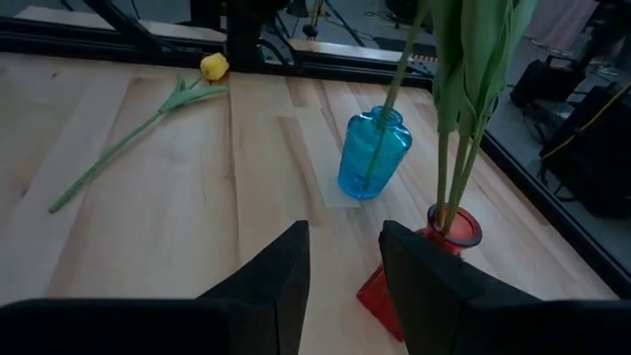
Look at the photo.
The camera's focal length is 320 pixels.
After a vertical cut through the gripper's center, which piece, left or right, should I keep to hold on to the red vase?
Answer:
Right.
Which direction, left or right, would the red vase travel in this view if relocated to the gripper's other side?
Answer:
Left.
